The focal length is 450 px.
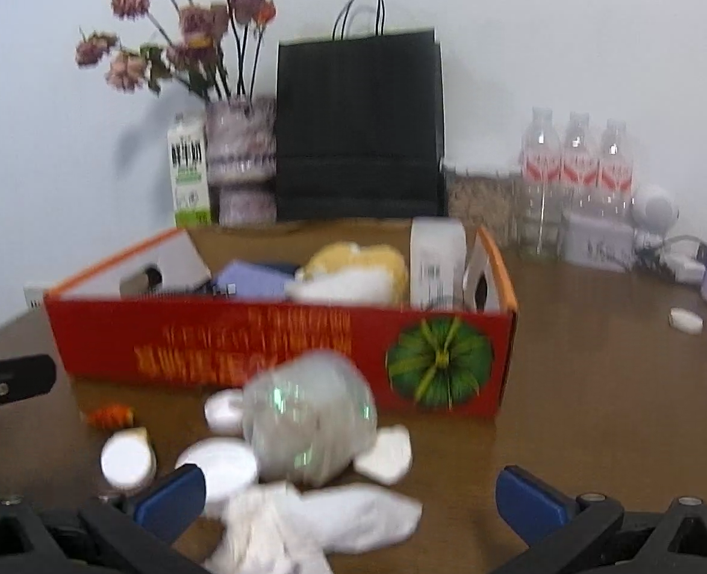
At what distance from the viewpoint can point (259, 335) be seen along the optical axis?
0.258 m

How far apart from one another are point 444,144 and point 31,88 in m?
1.128

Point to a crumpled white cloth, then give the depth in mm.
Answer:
(316, 523), 160 mm

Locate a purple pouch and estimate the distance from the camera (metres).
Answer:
(249, 279), 0.401 metres

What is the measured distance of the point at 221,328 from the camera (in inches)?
10.31

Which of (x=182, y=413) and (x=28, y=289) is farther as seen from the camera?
(x=28, y=289)

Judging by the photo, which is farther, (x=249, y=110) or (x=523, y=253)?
(x=249, y=110)

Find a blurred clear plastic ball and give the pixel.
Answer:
[310, 414]

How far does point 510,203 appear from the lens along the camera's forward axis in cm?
62.9

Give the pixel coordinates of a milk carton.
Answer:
[187, 174]

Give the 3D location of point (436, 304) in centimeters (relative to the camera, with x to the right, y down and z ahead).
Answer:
(6.6, 1.3, 35.2)

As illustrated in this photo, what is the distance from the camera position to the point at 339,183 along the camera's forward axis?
0.690m

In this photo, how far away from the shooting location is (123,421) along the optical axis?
24.8 centimetres

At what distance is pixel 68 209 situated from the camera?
3.360 ft

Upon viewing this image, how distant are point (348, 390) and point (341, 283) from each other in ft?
0.506

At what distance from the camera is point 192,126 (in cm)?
75.5

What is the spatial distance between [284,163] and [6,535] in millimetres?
697

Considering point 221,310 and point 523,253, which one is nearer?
point 221,310

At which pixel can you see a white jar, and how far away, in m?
(129, 460), 0.201 m

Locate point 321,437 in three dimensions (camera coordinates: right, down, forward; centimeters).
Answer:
(-1.4, 6.4, 18.6)

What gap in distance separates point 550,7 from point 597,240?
412 mm

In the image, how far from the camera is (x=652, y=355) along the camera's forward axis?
33.1cm

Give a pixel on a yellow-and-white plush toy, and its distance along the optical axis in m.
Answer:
(357,276), 0.357 m
